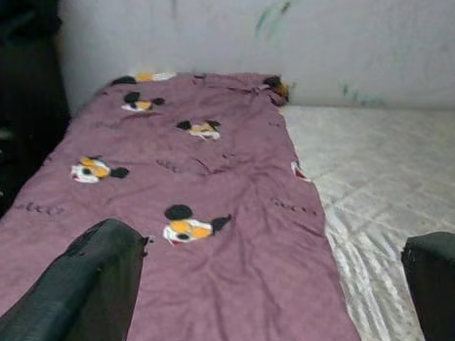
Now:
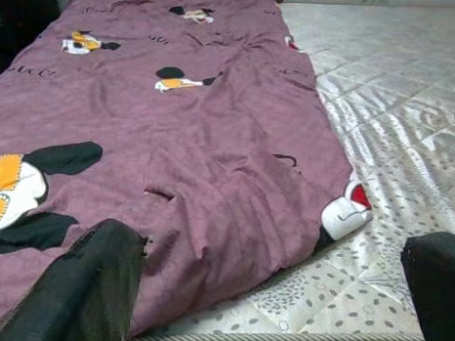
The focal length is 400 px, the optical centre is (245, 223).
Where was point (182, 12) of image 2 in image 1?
[188, 126]
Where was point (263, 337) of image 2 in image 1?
out of view
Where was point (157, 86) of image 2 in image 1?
[166, 232]
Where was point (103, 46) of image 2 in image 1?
[111, 173]
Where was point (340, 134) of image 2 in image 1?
[353, 297]
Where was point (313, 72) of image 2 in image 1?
[322, 208]
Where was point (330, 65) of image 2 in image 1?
[337, 194]
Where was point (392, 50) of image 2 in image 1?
[396, 170]
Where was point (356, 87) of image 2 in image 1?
[364, 225]
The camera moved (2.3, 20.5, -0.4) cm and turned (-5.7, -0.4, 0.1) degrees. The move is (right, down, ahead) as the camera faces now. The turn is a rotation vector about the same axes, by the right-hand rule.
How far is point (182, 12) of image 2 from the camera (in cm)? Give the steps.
Match in image 1: (188, 126)
Lens distortion: small
Without the rotation = (188, 126) rotated by (5.7, 0.4, -0.1) degrees = (189, 83)
Disparity in y = 83 - 12 = 71 px
Pixels from centre = 83 - 223 = -140 px
Depth = (focal length × move down - pixels from centre × move ahead) / disparity = (400 × 20.5 - (-140) × (-0.4)) / 71 = (8200 - 56) / 71 = 8144 / 71 = 114.7 cm
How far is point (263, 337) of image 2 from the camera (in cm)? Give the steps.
Match in image 1: out of view, so can't triangulate
Estimated depth ≈ 36.3 cm
